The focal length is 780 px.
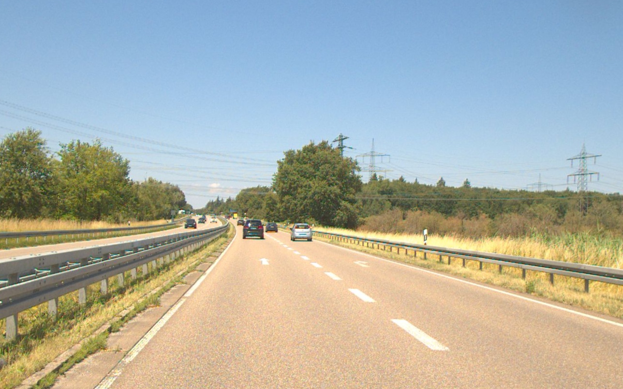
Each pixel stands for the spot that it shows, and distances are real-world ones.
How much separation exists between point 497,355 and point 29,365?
5.34 m

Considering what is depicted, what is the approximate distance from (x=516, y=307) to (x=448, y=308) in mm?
1452

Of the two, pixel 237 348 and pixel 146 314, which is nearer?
pixel 237 348

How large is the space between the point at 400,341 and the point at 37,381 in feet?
16.5

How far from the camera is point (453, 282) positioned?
21.4 metres

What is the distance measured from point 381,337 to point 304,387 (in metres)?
3.46

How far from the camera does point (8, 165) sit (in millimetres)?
75080

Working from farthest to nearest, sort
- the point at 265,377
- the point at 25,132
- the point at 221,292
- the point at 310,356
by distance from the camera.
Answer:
the point at 25,132
the point at 221,292
the point at 310,356
the point at 265,377

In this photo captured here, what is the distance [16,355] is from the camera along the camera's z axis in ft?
26.7

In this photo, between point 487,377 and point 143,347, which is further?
point 143,347

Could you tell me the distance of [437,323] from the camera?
12486 millimetres

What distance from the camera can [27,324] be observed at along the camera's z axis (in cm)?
1031

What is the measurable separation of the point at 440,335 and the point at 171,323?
398 cm

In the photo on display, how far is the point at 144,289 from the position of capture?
52.1 feet

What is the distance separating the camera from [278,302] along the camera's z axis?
1522 centimetres

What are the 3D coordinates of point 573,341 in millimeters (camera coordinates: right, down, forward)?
(3551, 1911, 10690)

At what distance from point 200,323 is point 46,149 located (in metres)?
71.3

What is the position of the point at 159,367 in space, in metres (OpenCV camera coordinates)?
(-1.60, 1.73, 8.10)

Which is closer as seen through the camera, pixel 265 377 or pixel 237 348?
pixel 265 377

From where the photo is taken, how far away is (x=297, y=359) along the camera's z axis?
8841 millimetres

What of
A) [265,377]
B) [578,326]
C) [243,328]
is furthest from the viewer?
[578,326]

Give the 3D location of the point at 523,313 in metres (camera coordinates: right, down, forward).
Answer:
(3.79, 2.04, 14.07)

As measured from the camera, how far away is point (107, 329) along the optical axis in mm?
10157
